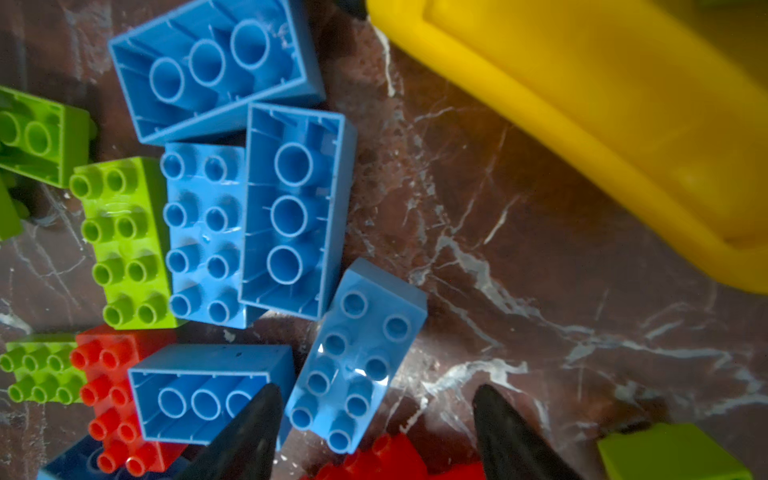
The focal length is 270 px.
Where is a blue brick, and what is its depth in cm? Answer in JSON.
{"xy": [377, 314], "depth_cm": 9.3}
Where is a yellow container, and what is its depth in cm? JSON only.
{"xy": [633, 82], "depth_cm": 5.5}
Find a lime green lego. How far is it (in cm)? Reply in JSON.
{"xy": [670, 452], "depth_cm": 9.2}
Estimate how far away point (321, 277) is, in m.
0.100
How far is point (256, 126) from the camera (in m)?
0.087
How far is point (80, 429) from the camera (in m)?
0.157
